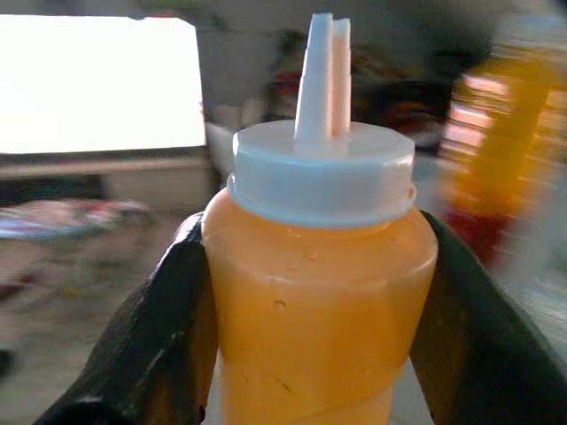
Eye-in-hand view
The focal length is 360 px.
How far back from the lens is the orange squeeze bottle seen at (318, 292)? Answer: ~0.058 metres.
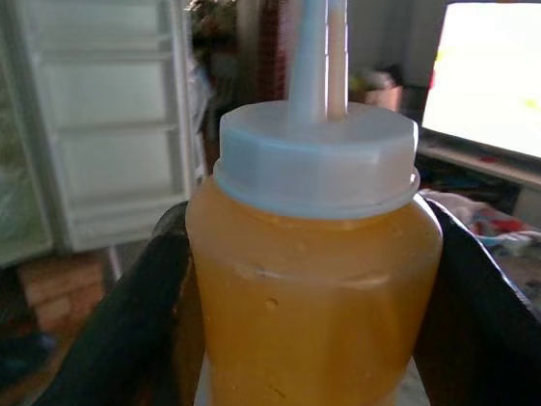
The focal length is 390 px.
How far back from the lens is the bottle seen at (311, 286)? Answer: ~0.059 metres.
